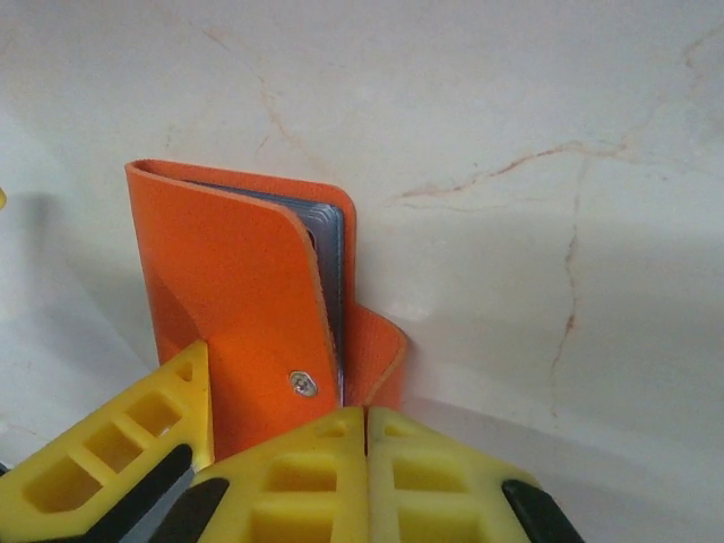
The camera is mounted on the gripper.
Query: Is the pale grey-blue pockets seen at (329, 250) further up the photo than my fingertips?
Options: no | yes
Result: yes
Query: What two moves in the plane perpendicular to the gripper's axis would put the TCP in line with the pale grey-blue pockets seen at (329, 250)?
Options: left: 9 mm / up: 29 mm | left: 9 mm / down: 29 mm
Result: left: 9 mm / up: 29 mm
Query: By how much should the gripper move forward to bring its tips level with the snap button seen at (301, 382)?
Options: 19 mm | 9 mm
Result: 19 mm
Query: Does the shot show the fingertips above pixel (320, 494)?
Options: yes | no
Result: yes
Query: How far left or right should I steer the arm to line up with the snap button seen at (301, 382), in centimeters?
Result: Left: 1.6 cm
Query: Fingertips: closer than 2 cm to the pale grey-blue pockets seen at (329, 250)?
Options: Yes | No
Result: No
